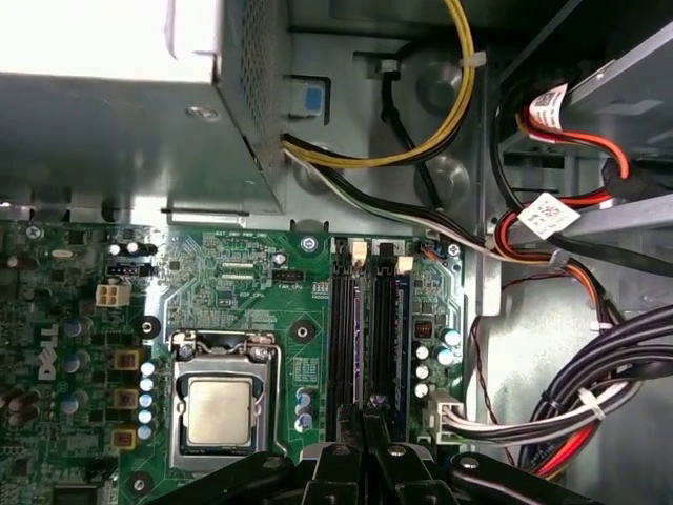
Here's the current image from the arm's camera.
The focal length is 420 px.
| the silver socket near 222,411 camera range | 7.7 inches |
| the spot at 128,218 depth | 8.2 inches |
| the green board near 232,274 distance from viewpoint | 8.1 inches |
